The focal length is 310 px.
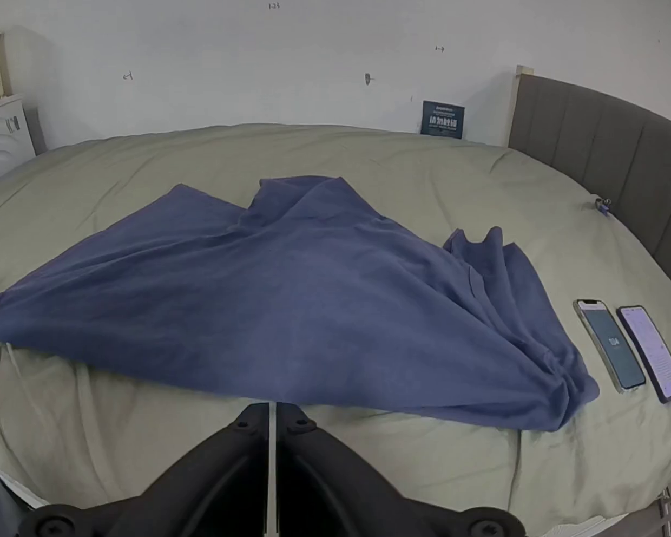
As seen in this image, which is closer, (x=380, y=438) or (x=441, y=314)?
(x=380, y=438)

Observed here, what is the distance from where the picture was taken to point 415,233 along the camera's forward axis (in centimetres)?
43.3

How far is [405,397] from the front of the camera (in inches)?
8.82

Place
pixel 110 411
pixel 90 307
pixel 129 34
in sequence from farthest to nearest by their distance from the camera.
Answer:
1. pixel 129 34
2. pixel 90 307
3. pixel 110 411

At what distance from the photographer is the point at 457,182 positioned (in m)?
0.606

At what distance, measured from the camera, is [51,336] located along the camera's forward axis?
0.691 feet

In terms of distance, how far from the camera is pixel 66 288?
267 millimetres

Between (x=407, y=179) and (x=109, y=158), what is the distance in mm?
830

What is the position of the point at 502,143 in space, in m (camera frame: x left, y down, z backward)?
(-0.735, -0.525, -1.147)

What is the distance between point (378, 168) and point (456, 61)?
0.771 meters

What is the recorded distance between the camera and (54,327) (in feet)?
0.720

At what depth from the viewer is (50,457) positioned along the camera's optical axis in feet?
0.434

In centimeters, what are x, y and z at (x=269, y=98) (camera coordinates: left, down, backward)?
(22.6, -65.5, -104.6)

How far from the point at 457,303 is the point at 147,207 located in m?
0.476

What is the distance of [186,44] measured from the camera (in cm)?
87.9

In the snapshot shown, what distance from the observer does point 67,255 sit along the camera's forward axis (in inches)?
12.76

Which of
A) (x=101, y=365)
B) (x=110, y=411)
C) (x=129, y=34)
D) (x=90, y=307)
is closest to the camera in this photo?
(x=110, y=411)

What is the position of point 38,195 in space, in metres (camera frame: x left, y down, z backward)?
(0.737, -0.200, -0.507)

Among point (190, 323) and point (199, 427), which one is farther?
point (190, 323)

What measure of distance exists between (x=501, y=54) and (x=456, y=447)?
4.420 feet

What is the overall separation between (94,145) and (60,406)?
115.8 cm

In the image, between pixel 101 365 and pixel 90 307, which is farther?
pixel 90 307

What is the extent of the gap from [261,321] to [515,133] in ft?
3.855
